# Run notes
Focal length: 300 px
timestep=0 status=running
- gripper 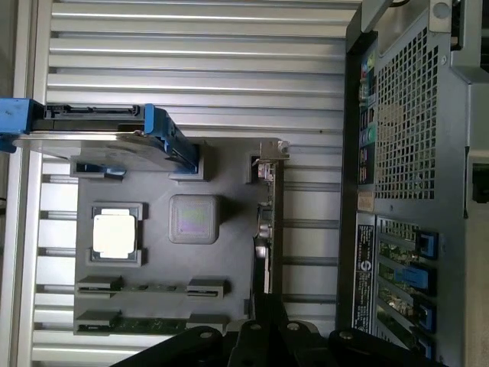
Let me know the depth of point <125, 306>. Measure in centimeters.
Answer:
31.3 cm
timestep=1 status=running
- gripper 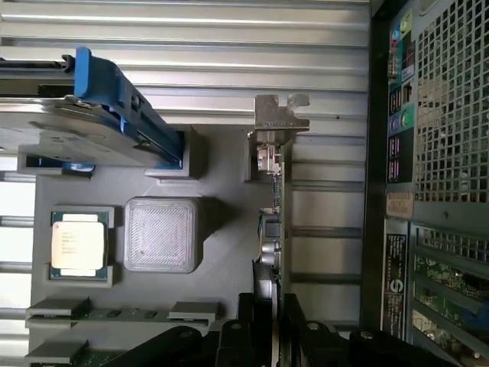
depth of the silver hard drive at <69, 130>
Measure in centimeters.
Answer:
13.4 cm
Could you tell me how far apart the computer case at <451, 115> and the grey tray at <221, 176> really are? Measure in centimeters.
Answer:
16.4 cm
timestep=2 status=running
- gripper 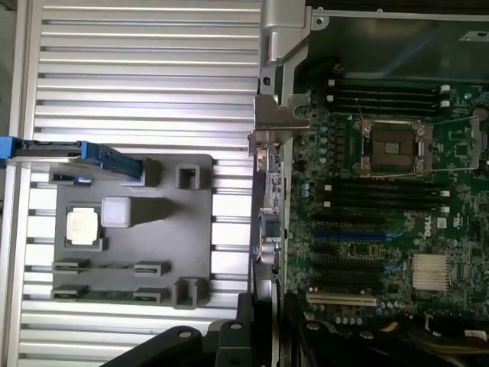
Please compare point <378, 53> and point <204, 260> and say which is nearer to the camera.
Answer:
Point <378, 53>
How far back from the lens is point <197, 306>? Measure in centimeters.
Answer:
38.0 cm
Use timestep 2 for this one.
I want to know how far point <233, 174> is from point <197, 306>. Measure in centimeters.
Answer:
18.0 cm
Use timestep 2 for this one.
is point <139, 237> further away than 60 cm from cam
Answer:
No
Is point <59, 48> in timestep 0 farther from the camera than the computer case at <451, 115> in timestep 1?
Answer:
Yes
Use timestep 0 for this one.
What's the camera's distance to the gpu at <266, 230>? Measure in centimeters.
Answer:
24.5 cm
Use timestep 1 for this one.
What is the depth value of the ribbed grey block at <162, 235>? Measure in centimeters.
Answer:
11.2 cm
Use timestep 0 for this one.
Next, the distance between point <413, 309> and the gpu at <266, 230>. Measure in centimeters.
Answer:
11.4 cm
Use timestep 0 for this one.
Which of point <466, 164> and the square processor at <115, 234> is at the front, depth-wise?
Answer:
Point <466, 164>
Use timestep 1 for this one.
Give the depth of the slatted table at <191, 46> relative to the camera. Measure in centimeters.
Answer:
26.6 cm
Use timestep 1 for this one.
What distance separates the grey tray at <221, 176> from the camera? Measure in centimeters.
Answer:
25.5 cm
